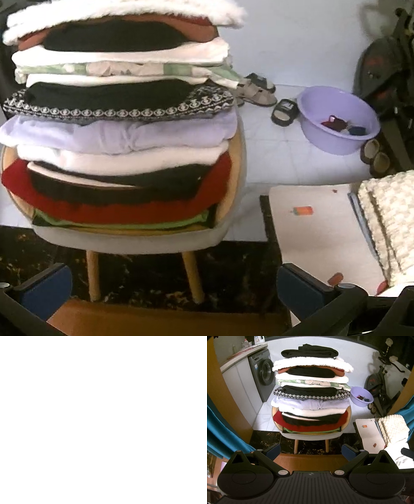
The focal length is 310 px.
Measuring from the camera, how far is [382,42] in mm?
1441

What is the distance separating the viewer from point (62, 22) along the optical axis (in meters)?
0.524

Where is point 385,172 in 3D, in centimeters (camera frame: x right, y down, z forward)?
(86.3, 1.1, 136.2)

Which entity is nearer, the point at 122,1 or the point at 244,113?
the point at 122,1

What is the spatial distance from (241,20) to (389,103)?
1.200 m

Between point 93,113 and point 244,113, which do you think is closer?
point 93,113

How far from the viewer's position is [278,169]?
55.85 inches

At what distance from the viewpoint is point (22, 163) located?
1.914ft

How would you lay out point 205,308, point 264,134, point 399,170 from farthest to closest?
point 264,134, point 399,170, point 205,308

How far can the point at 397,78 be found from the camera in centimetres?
131.9

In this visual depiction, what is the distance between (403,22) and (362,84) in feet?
1.676

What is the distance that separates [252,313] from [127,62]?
0.810m

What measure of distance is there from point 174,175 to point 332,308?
1.728ft

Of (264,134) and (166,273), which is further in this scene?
(264,134)

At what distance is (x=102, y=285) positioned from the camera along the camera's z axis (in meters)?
0.964

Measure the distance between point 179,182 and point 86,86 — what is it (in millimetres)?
257

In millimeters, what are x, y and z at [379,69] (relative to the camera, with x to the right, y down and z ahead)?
(936, -540, 1476)

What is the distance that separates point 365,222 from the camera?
0.586 m

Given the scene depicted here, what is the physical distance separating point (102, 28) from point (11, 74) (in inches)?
42.26

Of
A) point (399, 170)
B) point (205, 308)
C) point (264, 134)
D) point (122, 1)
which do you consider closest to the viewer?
point (122, 1)

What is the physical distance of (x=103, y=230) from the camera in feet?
2.044

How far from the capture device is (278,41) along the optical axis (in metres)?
1.747

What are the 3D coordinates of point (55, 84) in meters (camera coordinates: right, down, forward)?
(-0.292, -0.171, 0.561)
